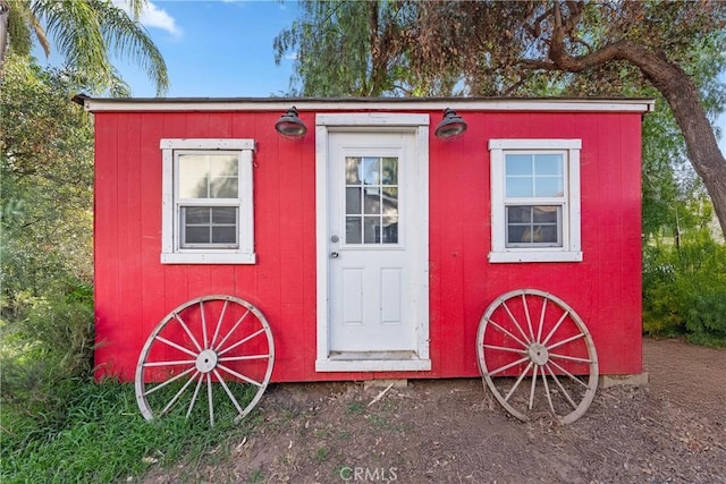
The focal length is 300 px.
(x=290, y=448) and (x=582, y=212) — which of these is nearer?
(x=290, y=448)

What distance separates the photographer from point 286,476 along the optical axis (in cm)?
191

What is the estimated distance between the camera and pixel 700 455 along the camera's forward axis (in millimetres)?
2059

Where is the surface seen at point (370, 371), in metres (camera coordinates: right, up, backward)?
(0.06, -1.09, -2.56)

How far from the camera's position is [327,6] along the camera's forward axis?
15.0 feet

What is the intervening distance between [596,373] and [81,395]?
13.5 feet

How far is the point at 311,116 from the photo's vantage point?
2.59 m

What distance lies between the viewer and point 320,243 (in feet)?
8.44

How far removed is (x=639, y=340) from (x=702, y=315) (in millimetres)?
2379

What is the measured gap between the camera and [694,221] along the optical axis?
483cm

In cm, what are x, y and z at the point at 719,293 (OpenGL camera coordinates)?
(464, -66, -396)

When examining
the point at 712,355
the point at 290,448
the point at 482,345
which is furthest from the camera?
the point at 712,355

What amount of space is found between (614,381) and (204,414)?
3.42 meters

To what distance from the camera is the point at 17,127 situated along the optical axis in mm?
4898

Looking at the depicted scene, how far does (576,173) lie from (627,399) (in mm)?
1939

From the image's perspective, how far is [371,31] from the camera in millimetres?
4430

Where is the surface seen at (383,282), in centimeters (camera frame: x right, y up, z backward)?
(18, -36, -267)

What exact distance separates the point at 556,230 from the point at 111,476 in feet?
12.1

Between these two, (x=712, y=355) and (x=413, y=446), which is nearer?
(x=413, y=446)

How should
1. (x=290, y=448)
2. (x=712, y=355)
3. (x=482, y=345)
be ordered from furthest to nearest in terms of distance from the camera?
(x=712, y=355)
(x=482, y=345)
(x=290, y=448)

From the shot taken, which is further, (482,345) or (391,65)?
(391,65)

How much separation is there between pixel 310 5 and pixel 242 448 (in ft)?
18.6

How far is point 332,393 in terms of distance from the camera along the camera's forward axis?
260 cm
